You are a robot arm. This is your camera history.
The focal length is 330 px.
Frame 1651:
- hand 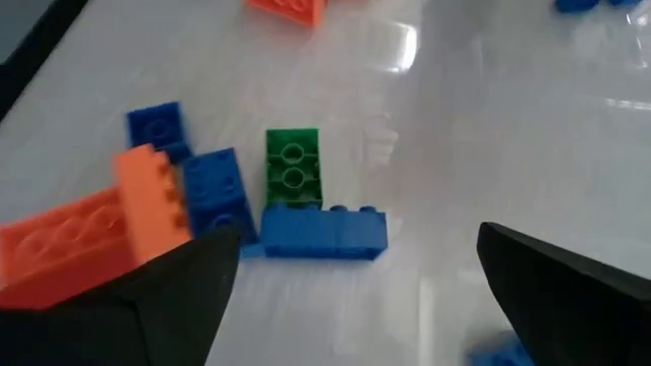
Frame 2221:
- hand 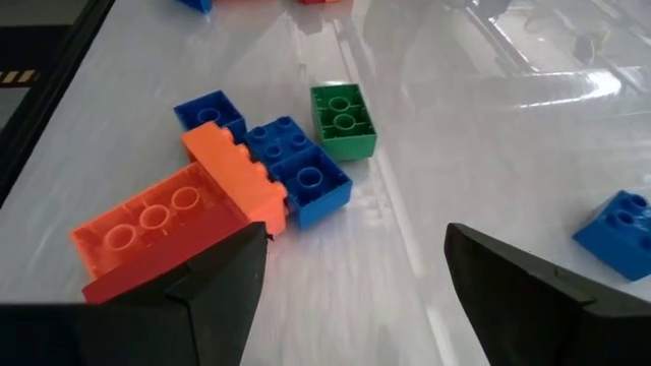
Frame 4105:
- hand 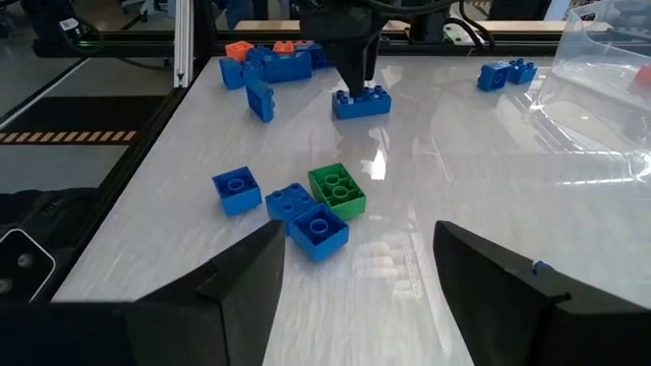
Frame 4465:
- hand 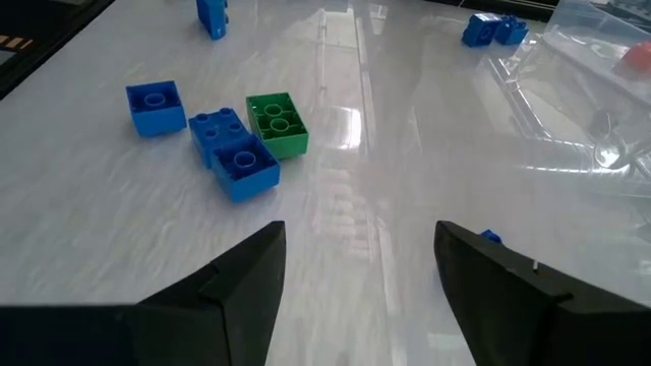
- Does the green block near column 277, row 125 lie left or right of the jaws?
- left
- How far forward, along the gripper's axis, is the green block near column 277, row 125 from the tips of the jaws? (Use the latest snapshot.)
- about 13.1 cm
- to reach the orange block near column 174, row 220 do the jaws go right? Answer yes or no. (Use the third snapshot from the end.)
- no
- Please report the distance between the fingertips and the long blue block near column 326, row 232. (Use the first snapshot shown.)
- about 6.0 cm
